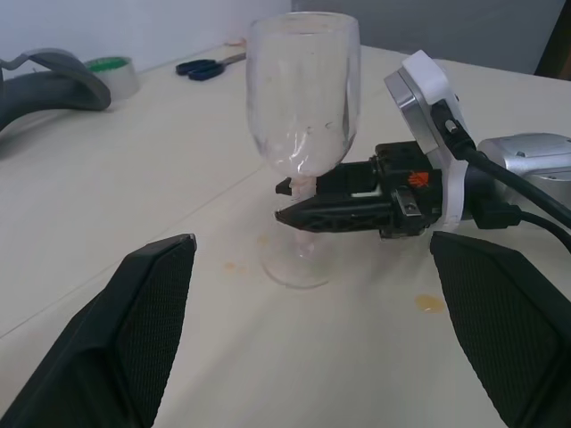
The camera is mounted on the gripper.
In camera coordinates, the spot at pixel 391,234 has a depth of 22.8 cm.
Of the spot at pixel 21,142 and the spot at pixel 133,243, the shallower in depth is the spot at pixel 133,243.
The z-distance from the camera to the spot at pixel 180,199 is 34.8 cm.
In camera coordinates, the spot at pixel 359,183 has a depth of 23.2 cm.
Judging by eye, the spot at pixel 479,345 is 7.8 cm from the camera.
The spot at pixel 21,142 and the spot at pixel 180,199 sit about 28.0 cm from each other.
Measured point to point, the spot at pixel 215,226 and the spot at pixel 391,234 are 16.0 cm apart.
The estimated depth of the spot at pixel 215,226 from the camera is 31.7 cm.
